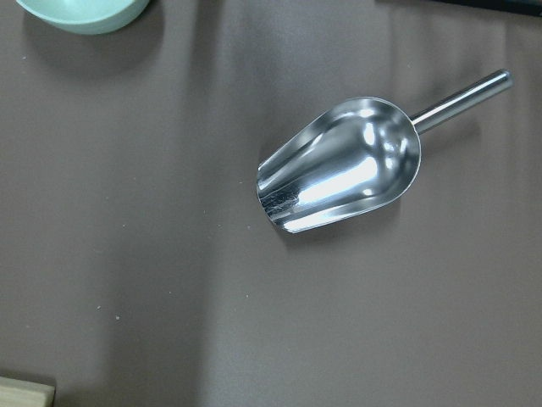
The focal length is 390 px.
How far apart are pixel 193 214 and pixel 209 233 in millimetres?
24

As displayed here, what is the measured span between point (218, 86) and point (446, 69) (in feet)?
0.745

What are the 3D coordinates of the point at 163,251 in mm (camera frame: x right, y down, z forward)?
(-100, 45, 360)

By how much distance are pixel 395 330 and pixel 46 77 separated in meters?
0.405

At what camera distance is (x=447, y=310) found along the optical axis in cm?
36.5

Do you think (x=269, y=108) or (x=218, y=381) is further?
(x=269, y=108)

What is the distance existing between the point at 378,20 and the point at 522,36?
0.489 ft

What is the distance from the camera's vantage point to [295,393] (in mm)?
352

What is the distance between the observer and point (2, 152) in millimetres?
363

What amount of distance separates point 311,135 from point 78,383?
30.2 cm

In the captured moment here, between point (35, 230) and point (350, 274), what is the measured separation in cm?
29.2

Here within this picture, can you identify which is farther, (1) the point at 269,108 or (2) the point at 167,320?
(1) the point at 269,108

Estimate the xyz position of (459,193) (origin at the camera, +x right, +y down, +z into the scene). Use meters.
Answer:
(0.180, -0.008, 0.377)

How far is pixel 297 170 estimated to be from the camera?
35.3 cm

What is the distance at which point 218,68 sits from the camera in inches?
14.96

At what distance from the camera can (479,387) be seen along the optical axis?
14.14 inches

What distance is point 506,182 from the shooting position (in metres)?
0.380

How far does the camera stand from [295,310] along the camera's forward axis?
360mm

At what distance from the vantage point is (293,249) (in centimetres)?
36.5

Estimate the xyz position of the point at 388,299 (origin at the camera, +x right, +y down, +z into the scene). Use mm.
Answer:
(108, 91, 364)
